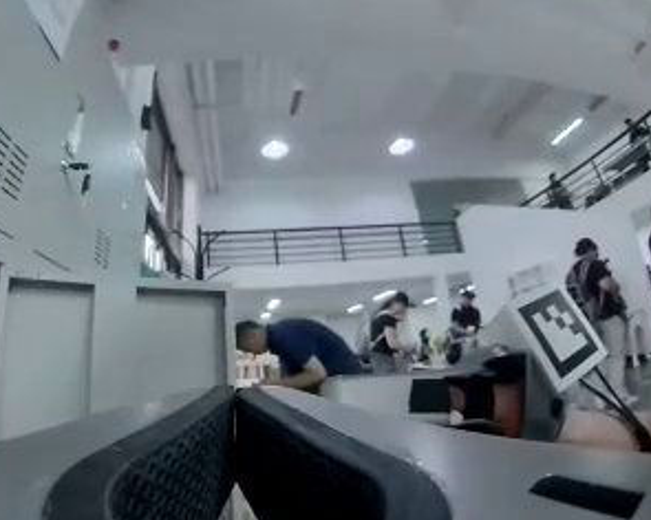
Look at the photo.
How far is the point at column 246, row 115 away from the point at column 325, row 225?
(A) 4.3 m
(B) 1.2 m
(C) 2.8 m
(D) 1.9 m
Answer: (C) 2.8 m
Measure the straight-line distance from the point at column 241, row 135 to the point at column 221, row 195.
(A) 0.4 m
(B) 0.2 m
(C) 1.7 m
(D) 0.8 m
Answer: (C) 1.7 m
How much is the distance from the point at column 376, row 84 to the point at column 45, row 250?
(A) 3.1 m
(B) 1.1 m
(C) 5.4 m
(D) 1.8 m
Answer: (C) 5.4 m
From the camera, how far is the point at column 325, row 225?
(A) 12.7 m
(B) 6.9 m
(C) 3.8 m
Answer: (B) 6.9 m
the depth at the point at column 241, row 135?
(A) 5.3 m
(B) 2.5 m
(C) 1.2 m
(D) 0.6 m
Answer: (A) 5.3 m
what is distance of the point at column 246, row 115 to the camera
(A) 4.9 m
(B) 10.7 m
Answer: (A) 4.9 m
Which object has the greater depth, the point at column 45, row 250 or the point at column 175, row 190?
(A) the point at column 175, row 190
(B) the point at column 45, row 250
Answer: (A) the point at column 175, row 190
Could you estimate how far the point at column 221, row 195 is from the camera?
(A) 3.1 m
(B) 6.6 m
Answer: (B) 6.6 m
